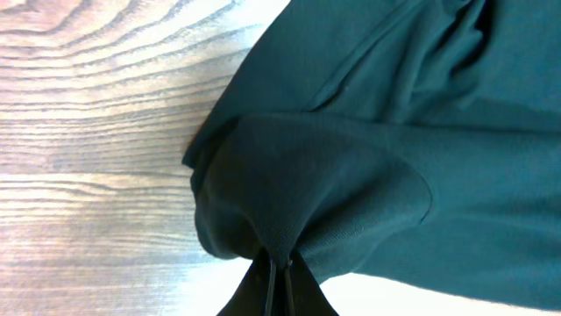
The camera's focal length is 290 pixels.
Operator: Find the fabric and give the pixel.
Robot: 351,167
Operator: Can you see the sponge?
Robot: No
